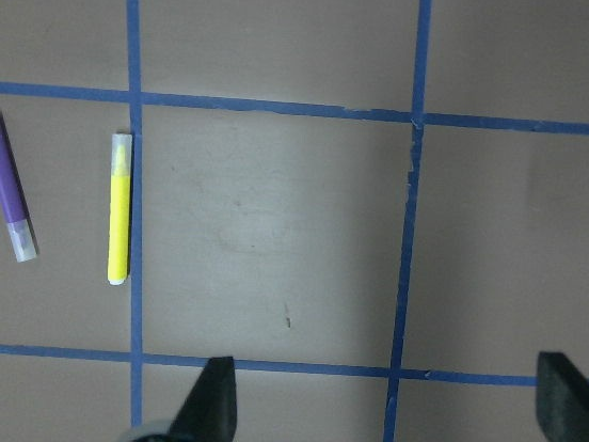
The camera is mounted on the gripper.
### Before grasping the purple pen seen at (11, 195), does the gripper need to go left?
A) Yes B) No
A) Yes

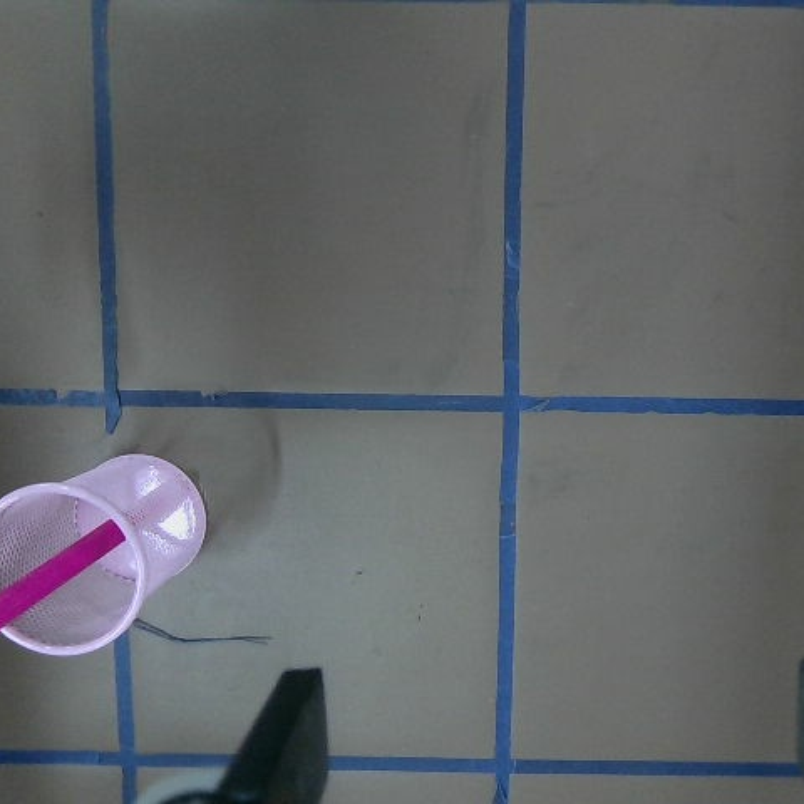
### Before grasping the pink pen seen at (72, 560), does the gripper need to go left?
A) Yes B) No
A) Yes

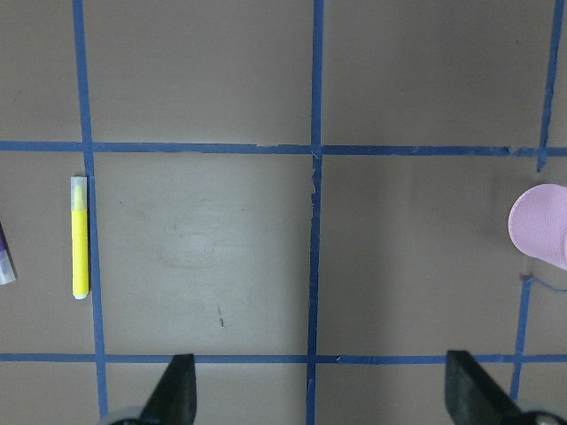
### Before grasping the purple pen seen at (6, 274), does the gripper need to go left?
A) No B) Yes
B) Yes

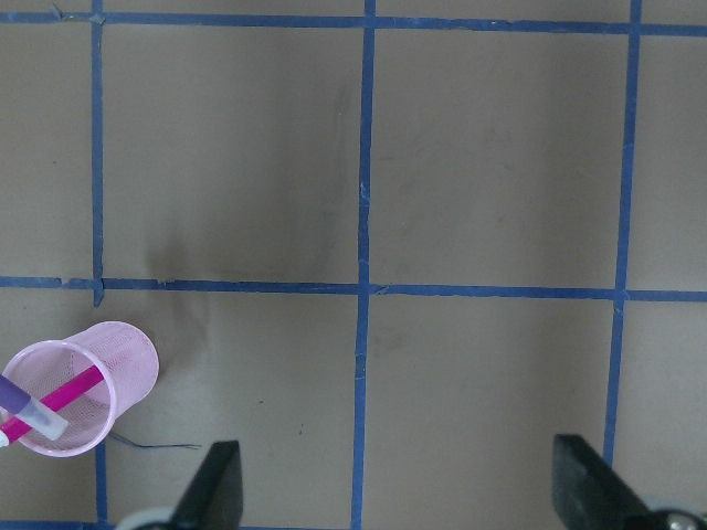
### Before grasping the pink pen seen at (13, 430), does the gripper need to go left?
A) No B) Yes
B) Yes

